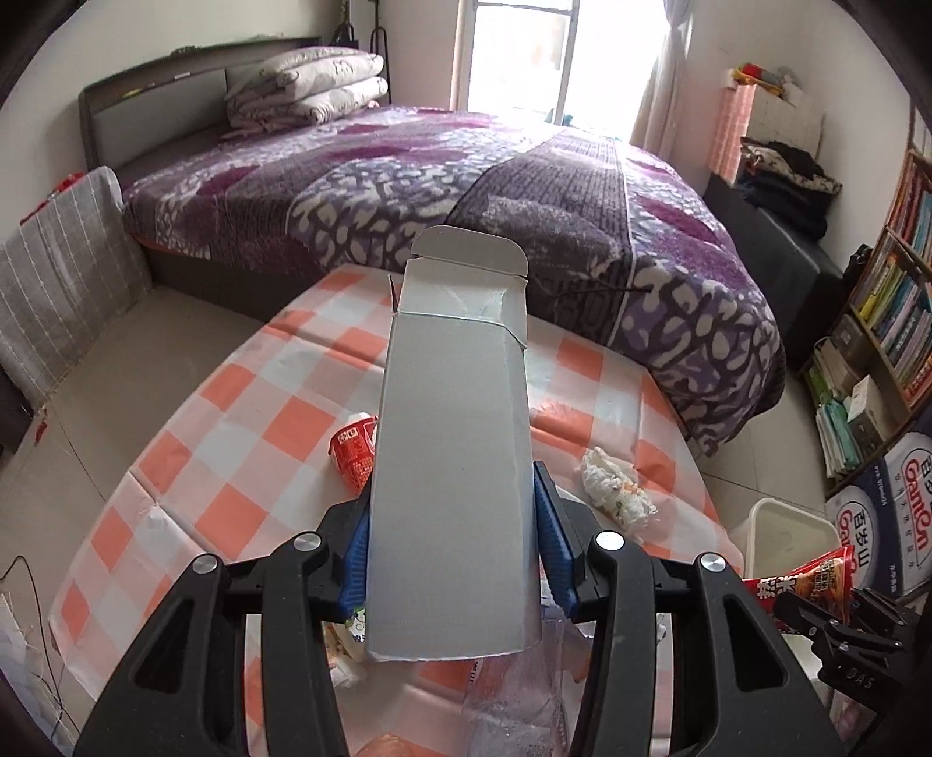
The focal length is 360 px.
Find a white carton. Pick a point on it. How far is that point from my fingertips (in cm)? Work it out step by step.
Where the fingertips would meet: at (458, 479), depth ≈ 13.1 cm
White carton: at (454, 587), depth ≈ 8.3 cm
Ahead = object depth - fingertip depth = 8.3 - 13.1 = -4.8 cm
Right of the fingertips ≈ -0.1 cm
Down from the fingertips ≈ 1.7 cm
Straight-line distance = √(ahead² + right² + down²) = √((-4.8)² + (-0.1)² + 1.7²) = 5.1 cm
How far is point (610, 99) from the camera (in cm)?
159.9
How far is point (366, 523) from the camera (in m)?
0.089
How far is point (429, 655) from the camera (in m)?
0.072
